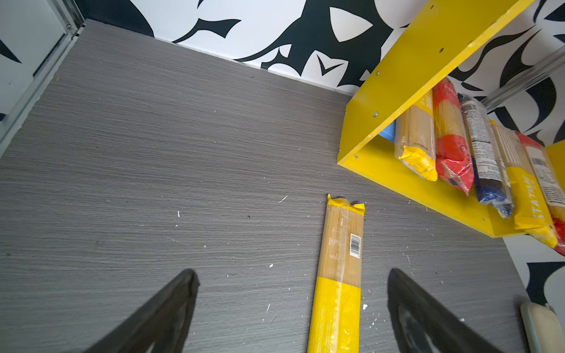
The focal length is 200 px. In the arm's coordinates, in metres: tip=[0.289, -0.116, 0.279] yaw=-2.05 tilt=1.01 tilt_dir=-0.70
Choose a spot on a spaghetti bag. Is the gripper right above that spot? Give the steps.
Spaghetti bag: pixel (415, 135)
Spot straight below the gripper: (235, 284)
Gap right in the picture ≈ 0.258 m
Gap up in the picture ≈ 0.206 m
Picture right, in the arm's axes = (cos(yaw), sin(yaw)) = (cos(-2.05), sin(-2.05)) = (-0.461, -0.887)
Picture up, in the arm's axes = (-sin(yaw), cos(yaw)) = (0.887, -0.461)
Move = gap right × picture right + gap up × picture up = 0.258 × (-0.461, -0.887) + 0.206 × (0.887, -0.461) = (0.064, -0.324) m
New position = tip + move = (0.289, -0.116) + (0.064, -0.324) = (0.353, -0.440) m
Distance to move = √(0.064² + (-0.324)²) = 0.330 m
Lined up (within 0.02 m)? 0.330 ≥ 0.02, so no
